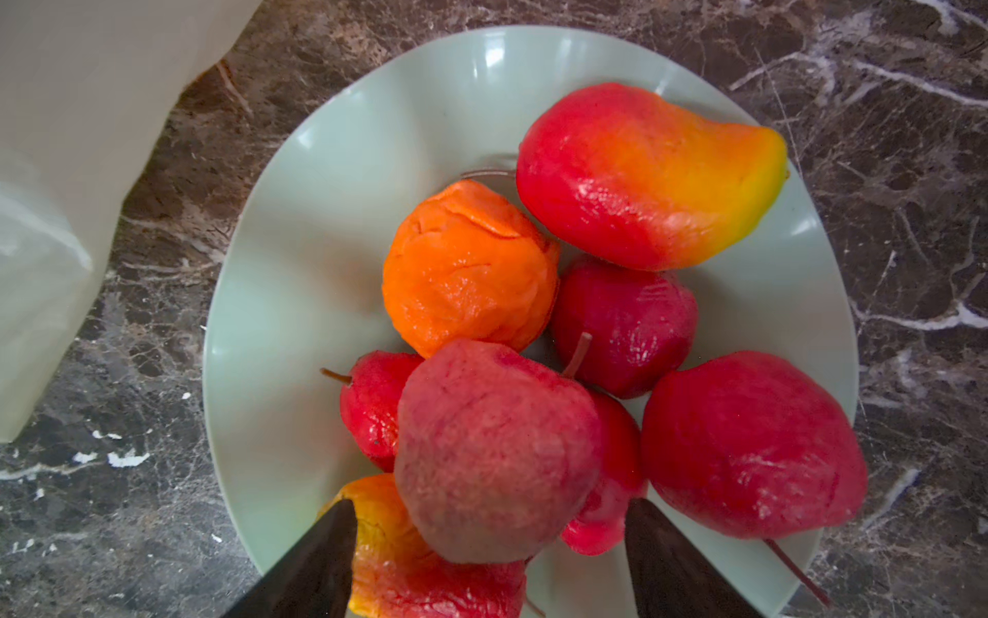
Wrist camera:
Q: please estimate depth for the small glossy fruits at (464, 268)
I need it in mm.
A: 119
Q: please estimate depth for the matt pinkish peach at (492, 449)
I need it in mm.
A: 86
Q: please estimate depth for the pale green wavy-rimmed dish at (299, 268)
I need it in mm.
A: 135
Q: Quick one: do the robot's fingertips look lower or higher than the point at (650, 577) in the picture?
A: higher
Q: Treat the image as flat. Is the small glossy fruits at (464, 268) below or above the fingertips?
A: above
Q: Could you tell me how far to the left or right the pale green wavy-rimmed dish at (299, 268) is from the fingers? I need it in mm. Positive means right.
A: -75
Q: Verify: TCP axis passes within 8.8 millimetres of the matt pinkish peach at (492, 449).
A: no
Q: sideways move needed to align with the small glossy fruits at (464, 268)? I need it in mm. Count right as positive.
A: -9
